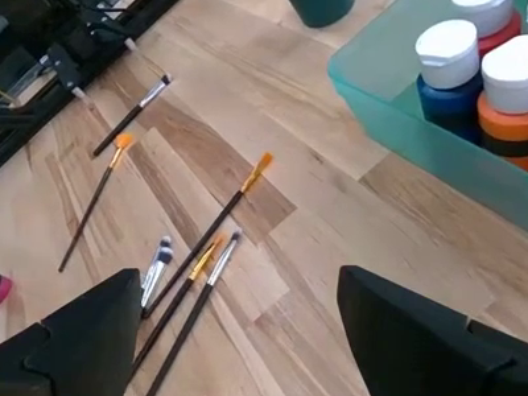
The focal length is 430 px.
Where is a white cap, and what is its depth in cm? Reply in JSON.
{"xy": [445, 44], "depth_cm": 20.3}
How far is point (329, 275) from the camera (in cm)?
28.3
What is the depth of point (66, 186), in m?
0.528
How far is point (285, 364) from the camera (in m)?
0.266
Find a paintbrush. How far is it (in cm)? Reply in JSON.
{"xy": [123, 141], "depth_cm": 51.3}
